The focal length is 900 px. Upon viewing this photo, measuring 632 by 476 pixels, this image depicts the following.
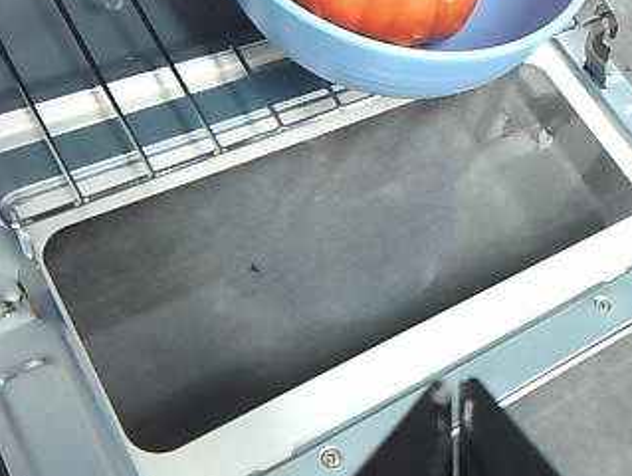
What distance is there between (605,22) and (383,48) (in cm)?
20.0

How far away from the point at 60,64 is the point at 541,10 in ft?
0.622

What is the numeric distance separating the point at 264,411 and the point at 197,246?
0.310ft

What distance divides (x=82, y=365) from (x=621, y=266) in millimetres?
202

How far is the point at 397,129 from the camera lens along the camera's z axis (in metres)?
0.420

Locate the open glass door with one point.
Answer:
(341, 272)

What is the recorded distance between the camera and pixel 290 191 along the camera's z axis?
1.298 feet

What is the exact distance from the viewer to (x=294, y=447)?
0.989 ft

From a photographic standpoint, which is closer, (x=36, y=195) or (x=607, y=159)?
(x=36, y=195)

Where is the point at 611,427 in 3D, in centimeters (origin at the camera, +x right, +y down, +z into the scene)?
(12.1, 7.8, 36.1)

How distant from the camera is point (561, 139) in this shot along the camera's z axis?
432 mm

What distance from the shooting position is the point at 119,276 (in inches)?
14.46

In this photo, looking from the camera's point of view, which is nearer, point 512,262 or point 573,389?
point 573,389

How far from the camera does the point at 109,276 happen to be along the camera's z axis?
0.367 metres

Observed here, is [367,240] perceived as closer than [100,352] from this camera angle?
No

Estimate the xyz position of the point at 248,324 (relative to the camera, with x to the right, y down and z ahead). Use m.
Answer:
(-0.026, 0.034, 0.364)

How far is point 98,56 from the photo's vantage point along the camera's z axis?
0.386 meters

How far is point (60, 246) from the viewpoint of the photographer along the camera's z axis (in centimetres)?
37.1
